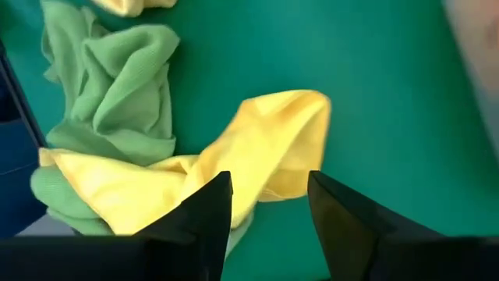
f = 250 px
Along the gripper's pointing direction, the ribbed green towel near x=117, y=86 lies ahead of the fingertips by 12 centimetres.
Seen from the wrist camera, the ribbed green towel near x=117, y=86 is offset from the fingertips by 12 centimetres left.
